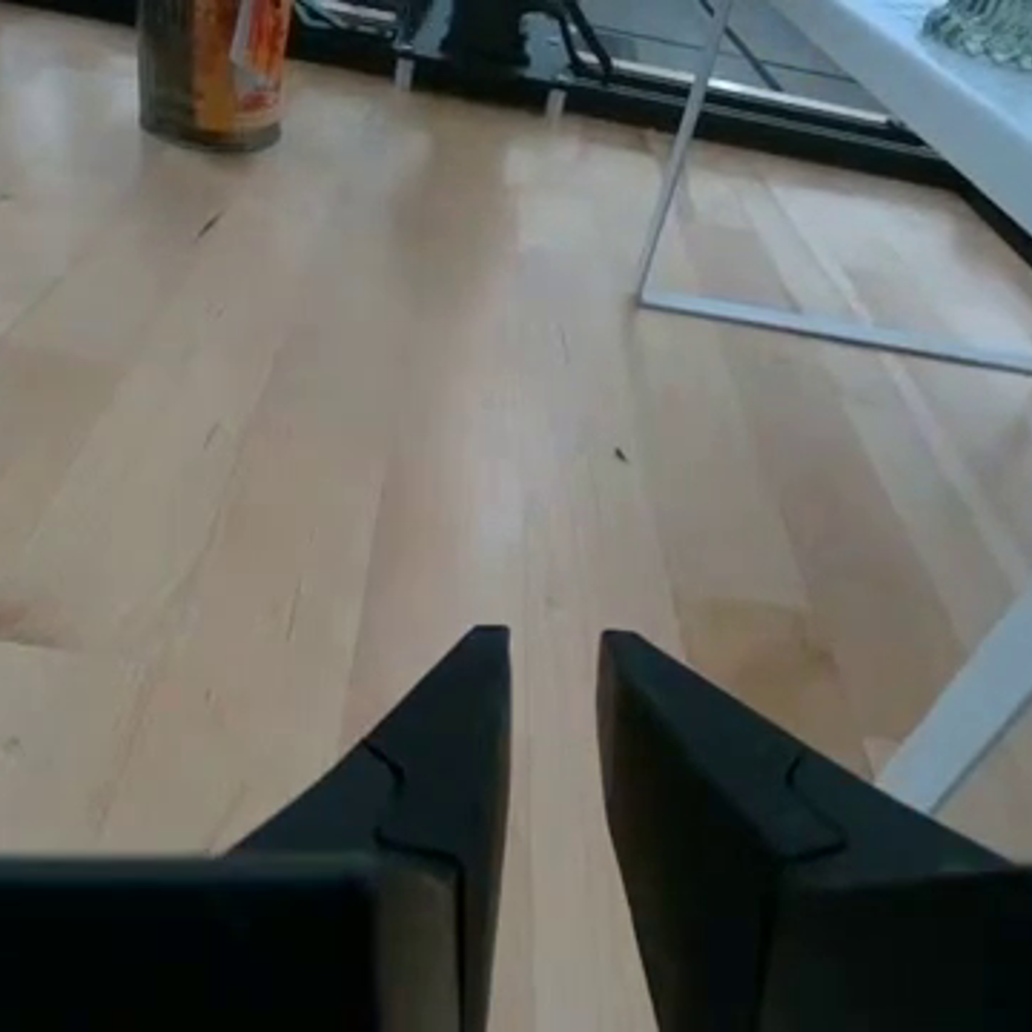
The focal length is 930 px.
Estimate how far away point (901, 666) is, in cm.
28.3
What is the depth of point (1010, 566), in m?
0.335
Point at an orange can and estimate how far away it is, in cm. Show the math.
Pixel: (207, 67)
Edges: (139, 77), (285, 77)
Span in pixels = 285 - 139 = 146 px
Real span: about 7.6 cm
Distance from the camera = focal length * real span / span in pixels = 930 * 7.6 / 146 = 48.4 cm
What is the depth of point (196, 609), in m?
0.250
